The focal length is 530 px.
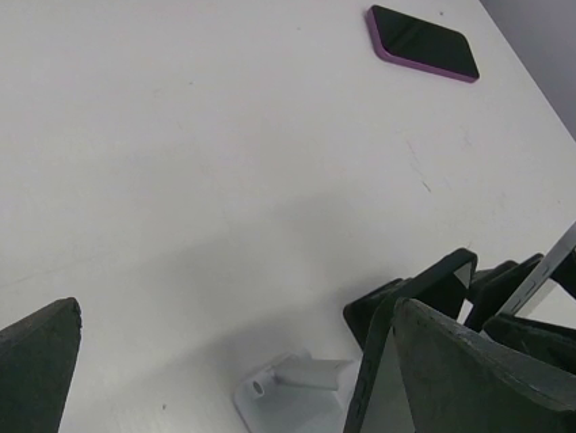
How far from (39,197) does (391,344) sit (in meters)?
0.24

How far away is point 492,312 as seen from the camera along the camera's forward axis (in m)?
0.32

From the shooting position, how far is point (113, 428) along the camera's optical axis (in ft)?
0.96

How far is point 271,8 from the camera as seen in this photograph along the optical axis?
533 millimetres

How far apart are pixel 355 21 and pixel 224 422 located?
0.44 meters

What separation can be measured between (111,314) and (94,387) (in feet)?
0.15

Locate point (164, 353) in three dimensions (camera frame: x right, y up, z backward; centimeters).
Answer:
(-7.9, -8.7, -32.9)

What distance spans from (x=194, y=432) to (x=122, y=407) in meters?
0.05

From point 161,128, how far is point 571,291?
302 mm

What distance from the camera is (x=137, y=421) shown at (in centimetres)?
30.2

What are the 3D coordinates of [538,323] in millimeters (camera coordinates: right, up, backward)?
(132, -57, -288)

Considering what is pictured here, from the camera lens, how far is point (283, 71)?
1.643ft

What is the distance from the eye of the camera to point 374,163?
1.648 feet

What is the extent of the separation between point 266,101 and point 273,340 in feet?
0.70

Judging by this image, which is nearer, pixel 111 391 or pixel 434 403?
pixel 434 403

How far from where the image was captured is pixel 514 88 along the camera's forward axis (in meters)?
0.68

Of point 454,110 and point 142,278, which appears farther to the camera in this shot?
point 454,110

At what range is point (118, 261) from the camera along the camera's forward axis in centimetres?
34.1

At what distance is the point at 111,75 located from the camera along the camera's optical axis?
0.41 m

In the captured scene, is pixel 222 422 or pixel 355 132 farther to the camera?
pixel 355 132

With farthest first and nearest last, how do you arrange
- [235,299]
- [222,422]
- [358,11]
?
[358,11]
[235,299]
[222,422]

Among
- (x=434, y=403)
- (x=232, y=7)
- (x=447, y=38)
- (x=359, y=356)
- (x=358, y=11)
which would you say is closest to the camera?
(x=434, y=403)

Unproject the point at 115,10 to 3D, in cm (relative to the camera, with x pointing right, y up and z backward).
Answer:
(-14.3, 17.0, -43.8)
